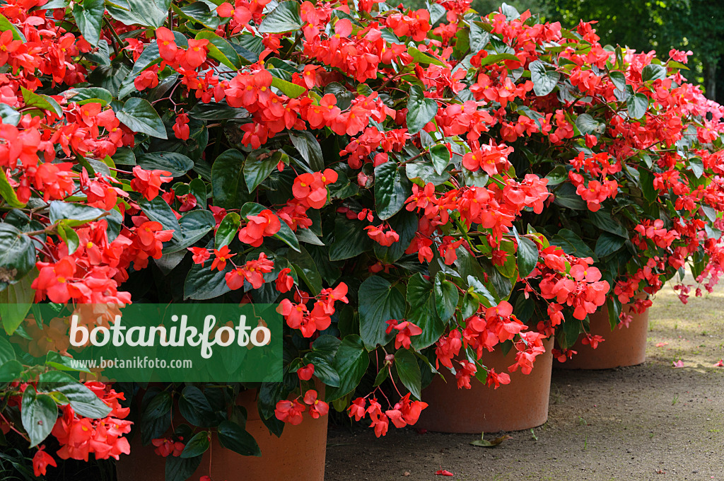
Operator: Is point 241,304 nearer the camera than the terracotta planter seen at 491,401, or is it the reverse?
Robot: point 241,304
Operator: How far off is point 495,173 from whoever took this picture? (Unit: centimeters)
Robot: 191.1 cm
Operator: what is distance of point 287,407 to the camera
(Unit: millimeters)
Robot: 2007 mm
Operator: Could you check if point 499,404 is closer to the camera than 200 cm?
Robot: no
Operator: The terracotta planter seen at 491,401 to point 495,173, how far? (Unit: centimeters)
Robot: 112.8 cm
